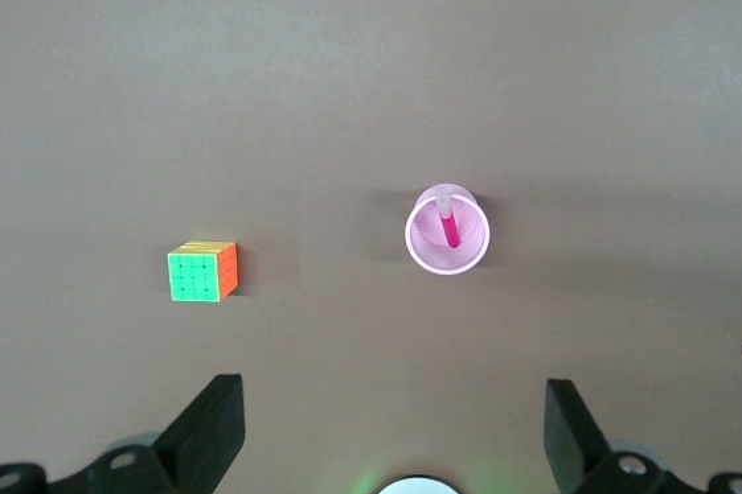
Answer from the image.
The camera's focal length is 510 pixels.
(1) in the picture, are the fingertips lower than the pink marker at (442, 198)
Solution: yes
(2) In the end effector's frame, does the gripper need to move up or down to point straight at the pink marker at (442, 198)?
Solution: up
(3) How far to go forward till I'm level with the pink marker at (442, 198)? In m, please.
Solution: 0.419 meters
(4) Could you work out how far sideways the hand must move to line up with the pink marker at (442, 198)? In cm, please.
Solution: right 2.7 centimeters
